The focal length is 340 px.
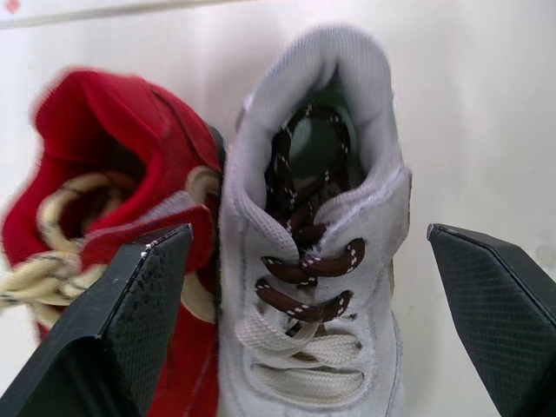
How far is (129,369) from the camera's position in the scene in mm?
64

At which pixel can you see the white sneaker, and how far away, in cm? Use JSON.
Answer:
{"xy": [313, 260], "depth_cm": 9.2}

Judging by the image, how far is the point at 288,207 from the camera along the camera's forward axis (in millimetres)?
108

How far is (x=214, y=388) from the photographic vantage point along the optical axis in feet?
0.43

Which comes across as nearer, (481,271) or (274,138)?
(481,271)

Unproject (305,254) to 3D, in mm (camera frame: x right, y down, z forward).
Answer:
(7, 13, 94)

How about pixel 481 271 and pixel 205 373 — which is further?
pixel 205 373

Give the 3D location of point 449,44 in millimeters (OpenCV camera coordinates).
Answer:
(68, -65, 134)

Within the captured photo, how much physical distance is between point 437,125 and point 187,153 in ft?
0.32

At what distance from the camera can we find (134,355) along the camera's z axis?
0.214ft

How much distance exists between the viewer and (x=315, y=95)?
10.6cm

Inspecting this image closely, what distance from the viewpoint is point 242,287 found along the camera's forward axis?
0.329 feet

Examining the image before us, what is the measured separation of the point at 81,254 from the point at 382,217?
0.08 metres

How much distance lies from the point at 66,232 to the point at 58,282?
0.02m

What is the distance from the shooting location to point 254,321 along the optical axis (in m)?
0.10

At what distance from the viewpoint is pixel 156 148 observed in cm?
10.3

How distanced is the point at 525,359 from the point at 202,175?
0.10m
